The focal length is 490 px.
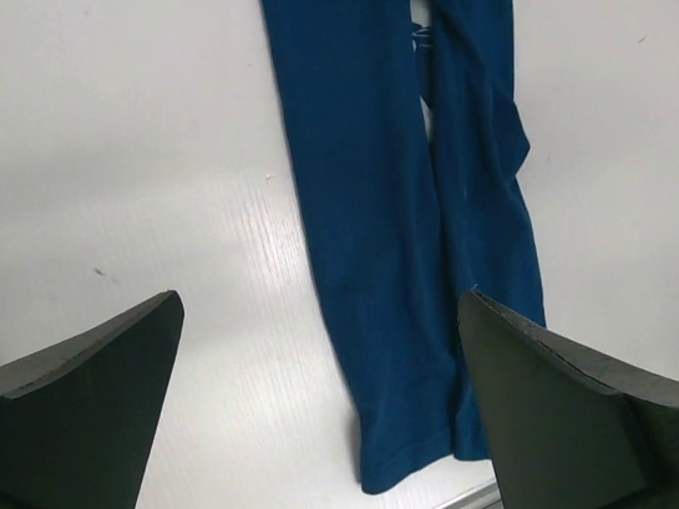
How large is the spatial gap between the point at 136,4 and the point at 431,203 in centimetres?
26.0

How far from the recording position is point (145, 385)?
0.390 feet

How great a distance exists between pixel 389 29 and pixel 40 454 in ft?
1.229

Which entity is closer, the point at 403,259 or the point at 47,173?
the point at 47,173

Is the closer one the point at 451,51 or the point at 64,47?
the point at 64,47

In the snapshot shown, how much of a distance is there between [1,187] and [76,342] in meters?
0.269

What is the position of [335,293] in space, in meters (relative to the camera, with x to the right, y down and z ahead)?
(-0.003, 0.029, 0.374)

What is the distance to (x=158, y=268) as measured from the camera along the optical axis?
33.7 centimetres

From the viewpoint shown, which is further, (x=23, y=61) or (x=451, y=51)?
(x=451, y=51)

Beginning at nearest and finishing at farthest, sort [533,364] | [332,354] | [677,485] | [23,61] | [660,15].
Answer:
[677,485]
[533,364]
[23,61]
[332,354]
[660,15]

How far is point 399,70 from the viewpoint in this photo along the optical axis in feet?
1.240

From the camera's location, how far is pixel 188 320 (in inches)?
13.58

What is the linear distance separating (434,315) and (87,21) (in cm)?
32.8

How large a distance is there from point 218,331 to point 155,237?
0.266 feet

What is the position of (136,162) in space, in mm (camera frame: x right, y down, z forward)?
(-140, -63, 329)

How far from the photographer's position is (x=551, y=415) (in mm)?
92

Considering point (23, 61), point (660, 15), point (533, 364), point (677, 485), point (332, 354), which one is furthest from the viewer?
point (660, 15)

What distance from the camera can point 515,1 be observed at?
0.423 m

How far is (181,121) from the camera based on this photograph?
0.337 metres

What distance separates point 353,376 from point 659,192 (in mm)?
358

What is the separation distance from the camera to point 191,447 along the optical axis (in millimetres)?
349

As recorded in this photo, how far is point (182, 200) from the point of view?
34.0 cm

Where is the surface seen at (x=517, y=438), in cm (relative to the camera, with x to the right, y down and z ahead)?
(3.9, 4.0, 10.7)
